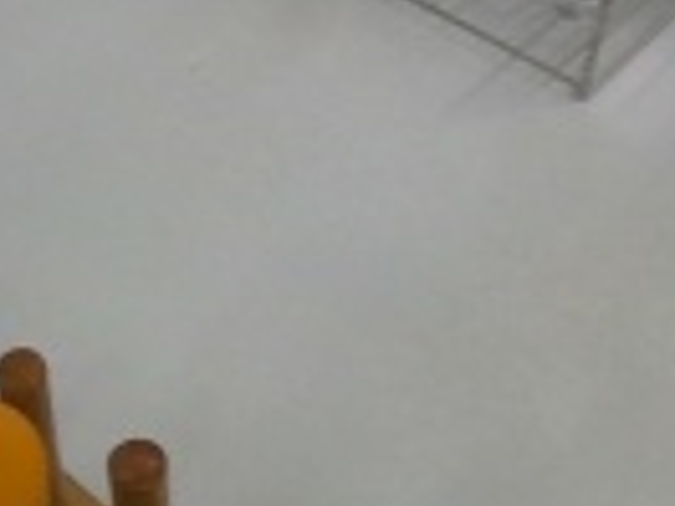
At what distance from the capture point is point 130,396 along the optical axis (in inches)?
11.41

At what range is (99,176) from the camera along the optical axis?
340 millimetres

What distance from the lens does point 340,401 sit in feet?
0.961

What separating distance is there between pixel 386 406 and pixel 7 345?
10.1 centimetres

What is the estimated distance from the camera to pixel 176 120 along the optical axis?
0.360 m

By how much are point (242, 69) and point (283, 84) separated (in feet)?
0.052

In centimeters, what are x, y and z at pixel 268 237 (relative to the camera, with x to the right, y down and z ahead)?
(-2.0, -0.5, 32.9)

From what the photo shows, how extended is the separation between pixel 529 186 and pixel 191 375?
12.4cm

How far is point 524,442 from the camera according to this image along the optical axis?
0.287 m

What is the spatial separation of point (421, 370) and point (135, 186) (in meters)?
0.106

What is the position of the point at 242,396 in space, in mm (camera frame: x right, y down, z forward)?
(-24, 37, 292)

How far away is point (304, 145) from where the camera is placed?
1.164ft

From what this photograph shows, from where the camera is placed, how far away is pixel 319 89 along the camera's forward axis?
1.228 ft

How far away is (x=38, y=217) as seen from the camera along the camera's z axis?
0.328 m

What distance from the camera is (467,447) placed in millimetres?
286

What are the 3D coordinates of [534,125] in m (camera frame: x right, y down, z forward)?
(0.066, -0.043, 0.369)
